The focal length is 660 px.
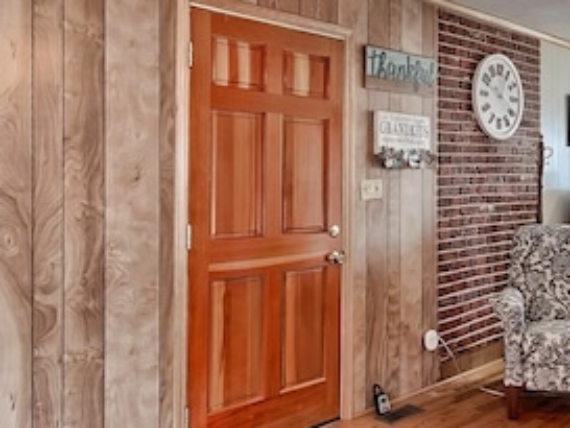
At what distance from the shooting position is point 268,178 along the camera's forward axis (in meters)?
3.16

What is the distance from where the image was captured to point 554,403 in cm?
349

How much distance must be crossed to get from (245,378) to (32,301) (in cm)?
100

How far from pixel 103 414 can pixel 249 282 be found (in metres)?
0.80

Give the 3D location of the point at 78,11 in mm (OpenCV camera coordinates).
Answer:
(-712, -730, 2625)

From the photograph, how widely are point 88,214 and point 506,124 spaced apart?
2.81 metres

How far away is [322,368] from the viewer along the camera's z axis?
340 centimetres

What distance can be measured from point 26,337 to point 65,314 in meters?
0.14

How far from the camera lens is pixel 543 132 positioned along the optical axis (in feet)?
15.2

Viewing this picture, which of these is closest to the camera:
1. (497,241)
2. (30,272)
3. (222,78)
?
(30,272)

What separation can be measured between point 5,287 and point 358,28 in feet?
6.73

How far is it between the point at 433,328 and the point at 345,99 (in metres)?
1.48

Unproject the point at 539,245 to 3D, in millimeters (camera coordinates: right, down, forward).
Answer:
(1503, 183, 3661)

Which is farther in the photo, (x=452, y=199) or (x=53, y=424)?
(x=452, y=199)

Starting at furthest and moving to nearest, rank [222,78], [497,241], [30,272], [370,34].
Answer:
[497,241] → [370,34] → [222,78] → [30,272]

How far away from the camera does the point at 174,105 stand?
2.85 meters

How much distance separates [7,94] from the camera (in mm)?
2496

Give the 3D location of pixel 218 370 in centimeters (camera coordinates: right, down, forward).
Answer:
(-27, 70, 303)

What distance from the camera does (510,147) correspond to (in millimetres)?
4357

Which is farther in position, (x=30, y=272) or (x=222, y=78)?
(x=222, y=78)

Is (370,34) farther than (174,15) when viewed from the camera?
Yes

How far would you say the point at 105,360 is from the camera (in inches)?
107

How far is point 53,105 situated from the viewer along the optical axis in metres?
2.58
